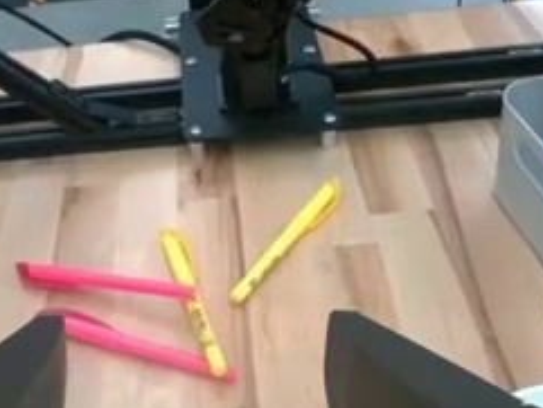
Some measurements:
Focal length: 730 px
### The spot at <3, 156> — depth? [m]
0.607m

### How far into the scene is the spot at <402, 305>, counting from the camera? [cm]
49.1cm

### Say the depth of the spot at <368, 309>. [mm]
489mm

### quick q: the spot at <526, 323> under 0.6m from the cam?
Yes

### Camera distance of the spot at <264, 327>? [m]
0.476m

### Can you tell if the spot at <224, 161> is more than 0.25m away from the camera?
Yes

